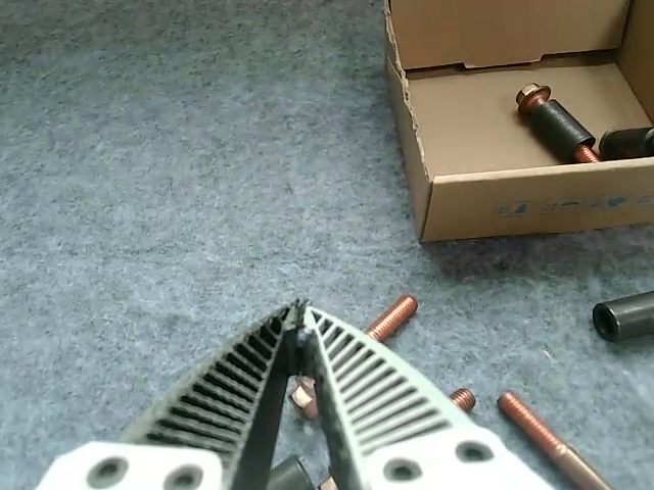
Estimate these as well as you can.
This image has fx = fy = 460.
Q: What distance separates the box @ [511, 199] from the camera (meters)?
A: 0.213 m
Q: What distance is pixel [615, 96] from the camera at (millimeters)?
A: 288 mm
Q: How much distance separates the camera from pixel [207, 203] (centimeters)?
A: 27.1 cm
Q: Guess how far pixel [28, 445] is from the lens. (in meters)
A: 0.207 m
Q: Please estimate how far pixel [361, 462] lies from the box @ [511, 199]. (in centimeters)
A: 16.7 cm
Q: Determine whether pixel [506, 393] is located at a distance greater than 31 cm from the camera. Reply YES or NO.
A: NO
